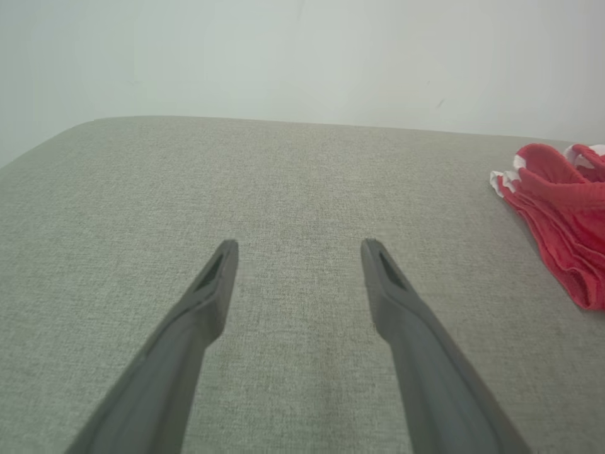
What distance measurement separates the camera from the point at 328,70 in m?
0.568

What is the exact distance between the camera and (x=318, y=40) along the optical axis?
1.779 ft

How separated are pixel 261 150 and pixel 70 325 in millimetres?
239

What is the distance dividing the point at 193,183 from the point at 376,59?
17.66 inches

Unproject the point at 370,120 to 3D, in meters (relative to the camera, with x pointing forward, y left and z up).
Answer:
(0.616, -0.136, 0.213)

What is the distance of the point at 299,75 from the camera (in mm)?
572

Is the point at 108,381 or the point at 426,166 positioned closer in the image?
the point at 108,381

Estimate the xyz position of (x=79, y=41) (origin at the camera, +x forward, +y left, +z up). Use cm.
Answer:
(53.3, 40.2, 33.7)

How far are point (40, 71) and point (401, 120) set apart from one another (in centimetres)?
70.7

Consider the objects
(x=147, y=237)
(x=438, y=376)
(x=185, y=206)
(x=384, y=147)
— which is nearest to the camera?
(x=438, y=376)

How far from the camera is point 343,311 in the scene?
0.182 m

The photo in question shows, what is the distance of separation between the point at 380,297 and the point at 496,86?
2.186 ft

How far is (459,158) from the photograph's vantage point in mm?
343

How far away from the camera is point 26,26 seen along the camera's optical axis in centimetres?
51.5

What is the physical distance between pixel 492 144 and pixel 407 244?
27.0 centimetres

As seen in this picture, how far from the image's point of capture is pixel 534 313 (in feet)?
0.613

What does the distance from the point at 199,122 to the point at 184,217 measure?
0.749 ft

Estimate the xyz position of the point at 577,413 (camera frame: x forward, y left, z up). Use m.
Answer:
(0.147, -0.143, -0.097)

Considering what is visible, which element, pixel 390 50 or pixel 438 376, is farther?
pixel 390 50

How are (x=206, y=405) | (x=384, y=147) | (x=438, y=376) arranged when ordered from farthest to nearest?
(x=384, y=147) → (x=206, y=405) → (x=438, y=376)

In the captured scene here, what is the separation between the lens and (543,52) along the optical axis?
543 mm

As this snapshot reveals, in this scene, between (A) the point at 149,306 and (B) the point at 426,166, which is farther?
(B) the point at 426,166

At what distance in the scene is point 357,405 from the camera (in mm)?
147
